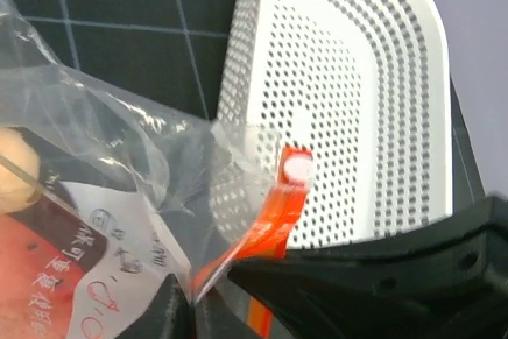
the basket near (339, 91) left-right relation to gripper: right
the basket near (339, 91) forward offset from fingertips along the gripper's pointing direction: 351 millimeters
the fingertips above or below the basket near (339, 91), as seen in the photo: below
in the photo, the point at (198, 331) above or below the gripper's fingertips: below
